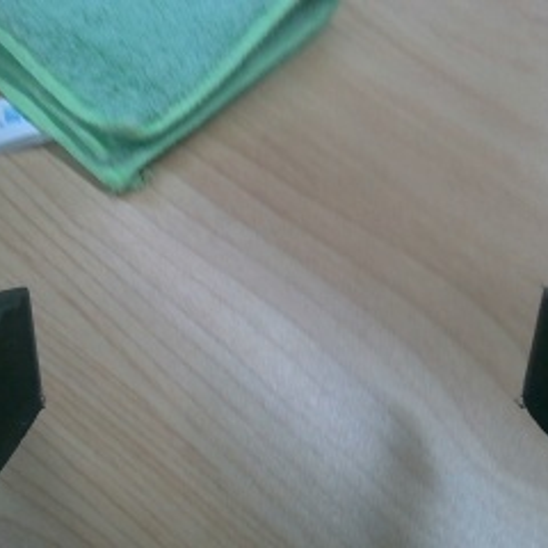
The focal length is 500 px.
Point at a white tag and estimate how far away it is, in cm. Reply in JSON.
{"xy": [5, 126], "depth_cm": 17.1}
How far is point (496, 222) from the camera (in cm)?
15.9
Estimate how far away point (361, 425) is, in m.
0.130
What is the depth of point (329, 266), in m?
0.152
